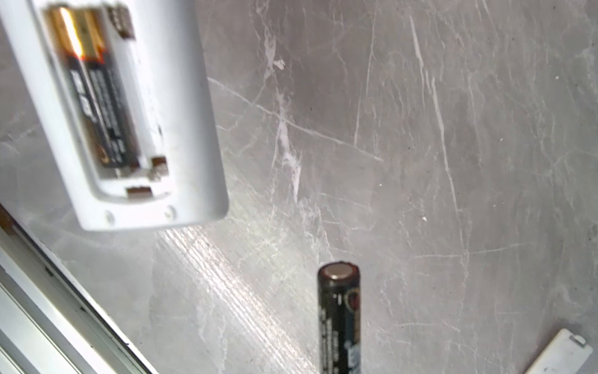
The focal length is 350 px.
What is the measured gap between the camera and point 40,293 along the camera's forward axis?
274mm

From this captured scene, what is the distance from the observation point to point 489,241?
8.59 inches

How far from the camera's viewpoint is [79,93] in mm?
113

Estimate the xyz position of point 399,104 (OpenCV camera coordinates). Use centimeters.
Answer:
(6.8, -5.1, 23.1)

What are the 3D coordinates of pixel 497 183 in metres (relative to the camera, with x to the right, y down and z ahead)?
(0.132, -0.002, 0.218)

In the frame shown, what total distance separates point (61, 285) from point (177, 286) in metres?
0.084

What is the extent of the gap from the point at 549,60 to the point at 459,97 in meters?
0.063

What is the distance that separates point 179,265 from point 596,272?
281 mm

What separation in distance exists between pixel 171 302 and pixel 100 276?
0.168 ft

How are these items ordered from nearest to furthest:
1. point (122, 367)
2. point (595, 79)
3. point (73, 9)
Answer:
point (73, 9) < point (595, 79) < point (122, 367)

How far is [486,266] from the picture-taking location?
218 millimetres

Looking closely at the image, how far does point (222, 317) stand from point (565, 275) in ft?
0.762

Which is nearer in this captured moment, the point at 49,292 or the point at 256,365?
the point at 256,365

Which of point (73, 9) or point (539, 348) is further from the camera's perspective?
point (539, 348)

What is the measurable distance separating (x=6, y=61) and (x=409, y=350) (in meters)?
0.331

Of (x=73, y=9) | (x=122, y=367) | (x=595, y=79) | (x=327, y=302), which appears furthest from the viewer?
(x=122, y=367)

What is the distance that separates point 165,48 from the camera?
108 mm

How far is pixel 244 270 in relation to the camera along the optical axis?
9.68 inches

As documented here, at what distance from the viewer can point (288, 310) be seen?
0.240 metres

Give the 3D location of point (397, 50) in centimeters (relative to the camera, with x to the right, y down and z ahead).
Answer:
(6.7, -8.4, 23.2)

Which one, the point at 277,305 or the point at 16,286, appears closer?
the point at 277,305

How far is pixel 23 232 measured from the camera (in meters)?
0.282

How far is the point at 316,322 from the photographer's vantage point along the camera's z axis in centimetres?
23.6
